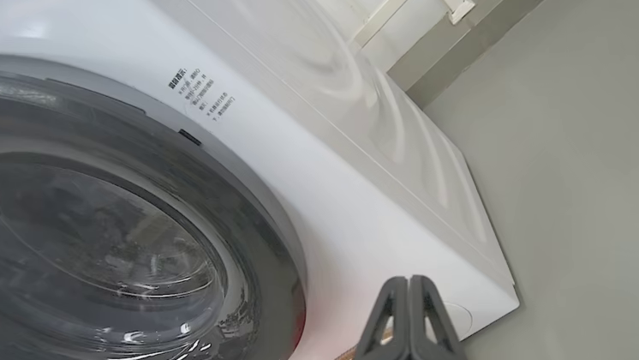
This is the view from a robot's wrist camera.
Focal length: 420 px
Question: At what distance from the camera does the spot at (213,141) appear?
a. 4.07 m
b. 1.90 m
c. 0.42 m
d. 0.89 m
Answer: c

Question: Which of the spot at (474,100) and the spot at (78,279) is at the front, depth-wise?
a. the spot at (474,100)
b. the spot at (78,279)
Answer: b

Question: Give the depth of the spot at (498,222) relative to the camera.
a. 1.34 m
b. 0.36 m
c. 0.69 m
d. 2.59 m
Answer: c

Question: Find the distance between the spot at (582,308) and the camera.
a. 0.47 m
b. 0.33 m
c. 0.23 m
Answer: a

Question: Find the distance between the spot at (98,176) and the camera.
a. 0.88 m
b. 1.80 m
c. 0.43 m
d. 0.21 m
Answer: c

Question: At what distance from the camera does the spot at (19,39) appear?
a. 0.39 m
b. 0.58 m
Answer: a

